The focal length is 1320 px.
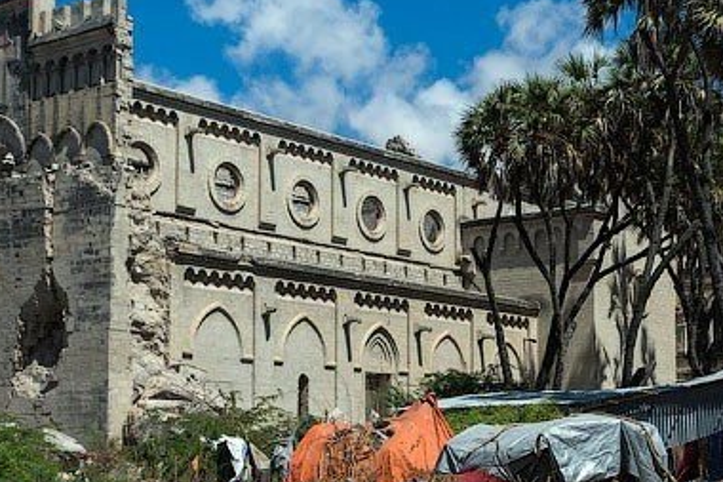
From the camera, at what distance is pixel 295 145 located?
4921cm

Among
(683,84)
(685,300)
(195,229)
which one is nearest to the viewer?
(683,84)

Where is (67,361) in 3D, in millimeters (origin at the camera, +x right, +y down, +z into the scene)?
(-7744, 3156, 34447)

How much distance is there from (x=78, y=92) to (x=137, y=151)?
5.16 meters

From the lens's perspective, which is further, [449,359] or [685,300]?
[449,359]

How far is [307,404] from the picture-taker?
41.9m

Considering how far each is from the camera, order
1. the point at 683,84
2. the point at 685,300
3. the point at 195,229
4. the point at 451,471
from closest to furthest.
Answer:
the point at 451,471
the point at 683,84
the point at 685,300
the point at 195,229

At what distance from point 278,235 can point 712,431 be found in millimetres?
27346

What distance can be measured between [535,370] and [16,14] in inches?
904

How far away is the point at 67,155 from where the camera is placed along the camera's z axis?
38544mm

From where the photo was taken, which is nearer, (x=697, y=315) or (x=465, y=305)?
(x=697, y=315)

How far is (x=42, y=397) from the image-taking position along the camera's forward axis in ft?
114

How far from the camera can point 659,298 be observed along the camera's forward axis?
54264 millimetres

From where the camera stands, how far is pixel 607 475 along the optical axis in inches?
706

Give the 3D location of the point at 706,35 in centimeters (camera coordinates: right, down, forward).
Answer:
(684, -406, 2676)

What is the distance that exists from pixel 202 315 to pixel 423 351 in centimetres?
1074

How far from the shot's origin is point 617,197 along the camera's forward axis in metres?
36.6

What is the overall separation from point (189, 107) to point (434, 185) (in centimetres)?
1376

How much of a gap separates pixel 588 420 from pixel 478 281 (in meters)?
35.3

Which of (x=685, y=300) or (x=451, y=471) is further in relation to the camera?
(x=685, y=300)

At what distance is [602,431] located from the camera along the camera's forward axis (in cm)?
1832

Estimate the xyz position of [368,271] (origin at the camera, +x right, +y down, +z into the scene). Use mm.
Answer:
(226, 1100, 47176)

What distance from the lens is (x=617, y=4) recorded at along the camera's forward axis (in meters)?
30.2
